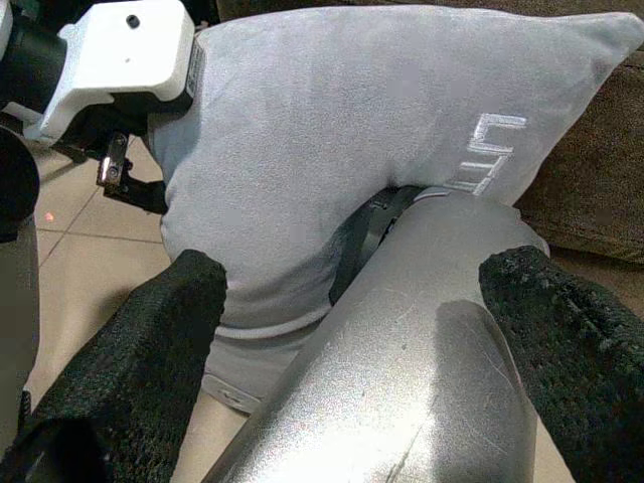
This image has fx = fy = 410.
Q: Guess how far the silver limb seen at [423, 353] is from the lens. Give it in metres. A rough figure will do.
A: Approx. 0.10 m.
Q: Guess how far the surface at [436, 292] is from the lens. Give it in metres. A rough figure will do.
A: Approx. 0.12 m.
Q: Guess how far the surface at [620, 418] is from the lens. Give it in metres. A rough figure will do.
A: Approx. 0.06 m.
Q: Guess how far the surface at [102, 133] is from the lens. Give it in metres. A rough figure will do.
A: Approx. 0.22 m.
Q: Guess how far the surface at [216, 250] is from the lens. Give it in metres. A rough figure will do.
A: Approx. 0.23 m.
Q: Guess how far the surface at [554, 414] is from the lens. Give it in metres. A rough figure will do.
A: Approx. 0.08 m.
